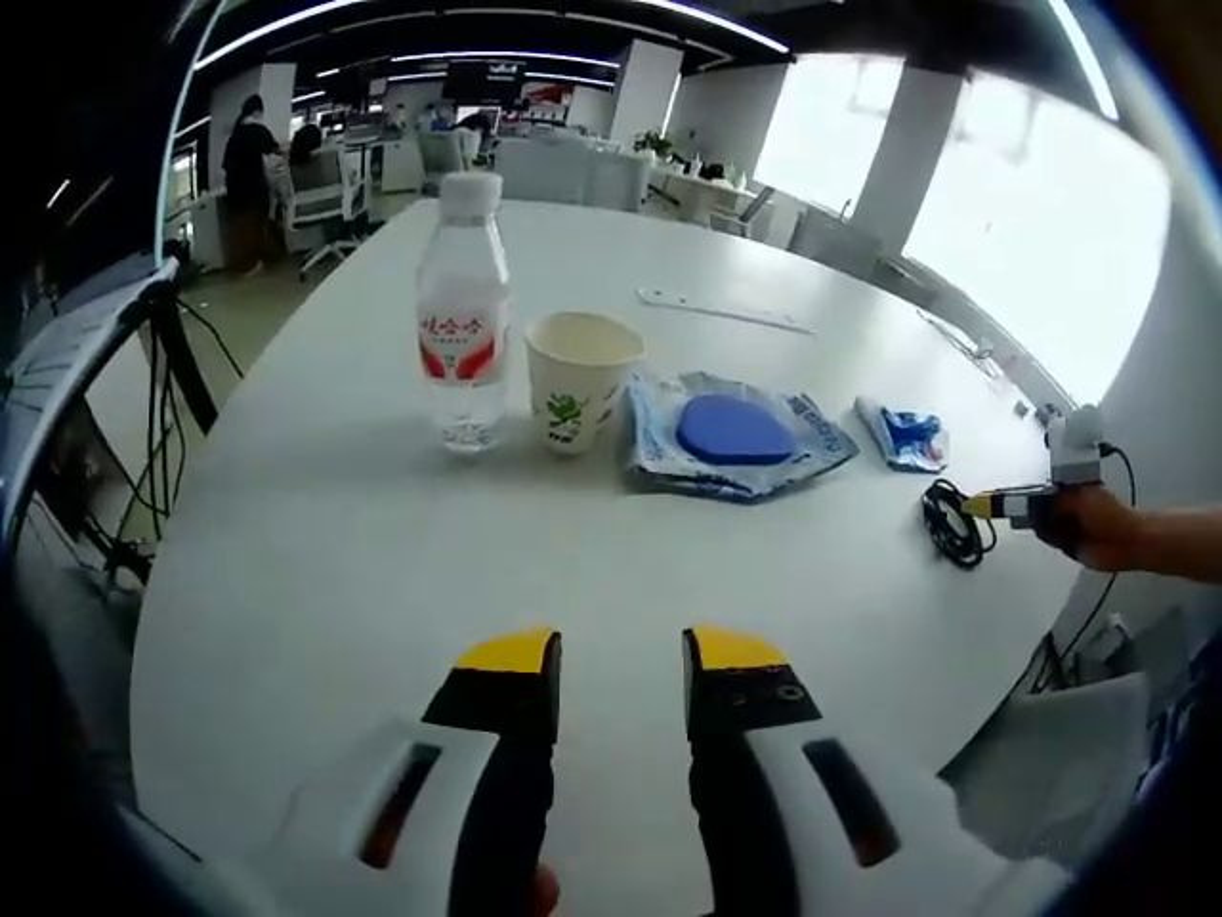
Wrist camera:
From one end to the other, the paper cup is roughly 9 cm.
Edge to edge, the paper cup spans 6 cm.
